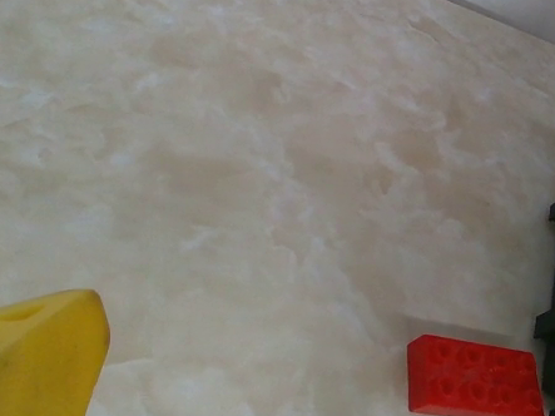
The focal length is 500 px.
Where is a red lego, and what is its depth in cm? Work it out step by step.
Position in the image: (475, 380)
Endpoints: (408, 371), (540, 390)
Size in pixels = √((540 - 408)² + (390 - 371)²) = 133 px
Actual size ≈ 6.7 cm
Distance from the camera = focal length × actual size / size in pixels = 500 × 6.7 / 133 = 25.2 cm
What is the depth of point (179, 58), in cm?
31.5
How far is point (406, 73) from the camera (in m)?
0.387
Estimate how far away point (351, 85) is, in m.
0.357
